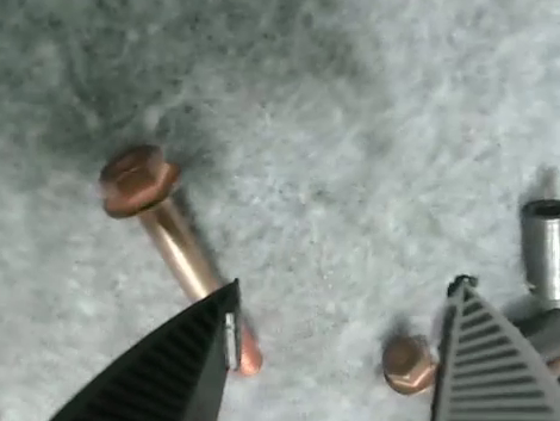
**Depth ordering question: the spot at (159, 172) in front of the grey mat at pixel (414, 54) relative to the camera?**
yes

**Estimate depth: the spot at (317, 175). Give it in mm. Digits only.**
160

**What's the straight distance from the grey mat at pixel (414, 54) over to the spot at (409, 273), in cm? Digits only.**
7.2

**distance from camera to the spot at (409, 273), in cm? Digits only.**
18.7

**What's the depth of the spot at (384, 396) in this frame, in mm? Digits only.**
195

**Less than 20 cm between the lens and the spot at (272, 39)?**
yes

